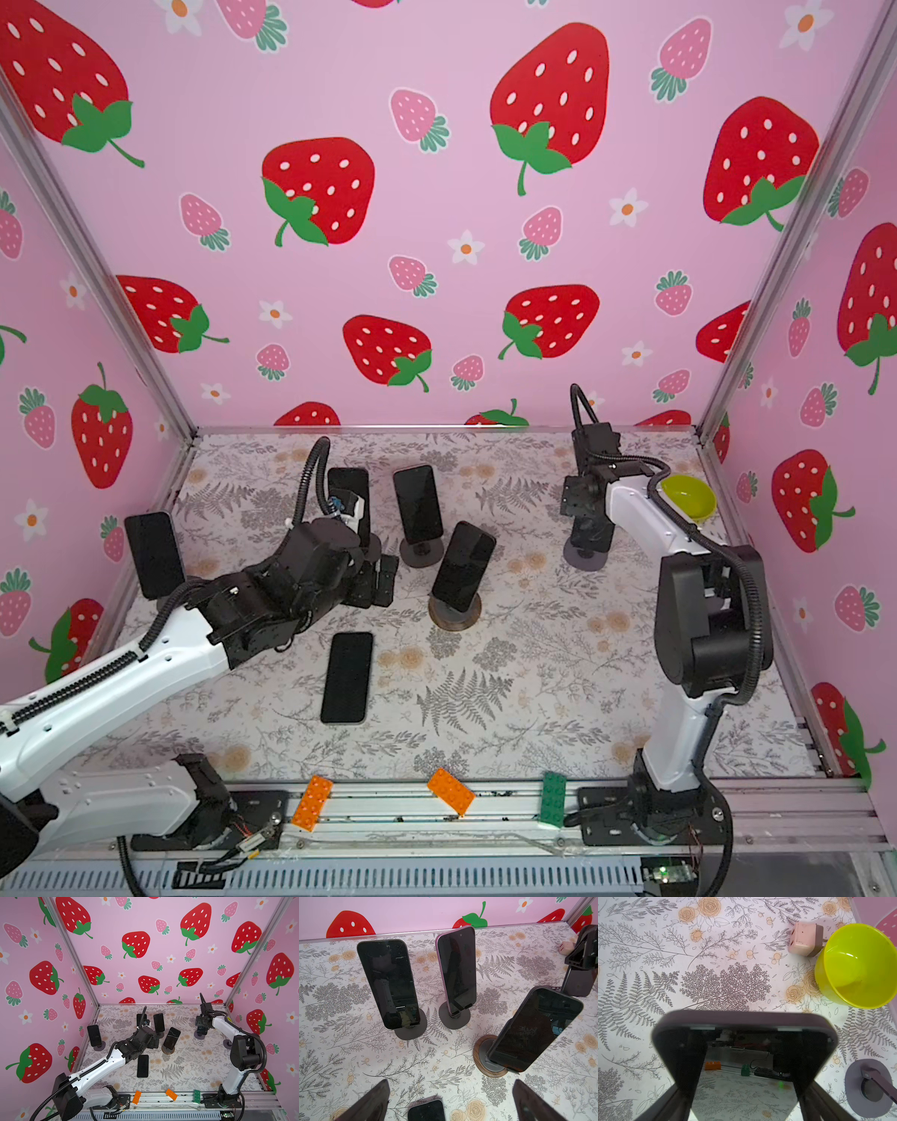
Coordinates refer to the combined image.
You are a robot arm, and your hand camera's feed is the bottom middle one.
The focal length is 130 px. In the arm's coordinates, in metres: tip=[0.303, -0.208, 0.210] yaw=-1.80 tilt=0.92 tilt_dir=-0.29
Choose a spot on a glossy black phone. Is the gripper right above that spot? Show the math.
Glossy black phone: pixel (578, 984)
Going straight down, the gripper lands at: (443, 1082)
Error right in the image ≈ 0.334 m
Error up in the image ≈ 0.205 m
Image right, in the arm's axes = (cos(yaw), sin(yaw)) = (cos(-1.80), sin(-1.80)) = (-0.227, -0.974)
Image up, in the arm's axes = (-sin(yaw), cos(yaw)) = (0.974, -0.227)
Move = error right × image right + error up × image up = 0.334 × (-0.227, -0.974) + 0.205 × (0.974, -0.227) = (0.124, -0.372) m
Target = tip + move = (0.303, -0.208) + (0.124, -0.372) = (0.427, -0.580) m
Distance to move = √(0.124² + (-0.372)²) = 0.392 m
Lined up (within 0.02 m)? 0.392 ≥ 0.02, so no
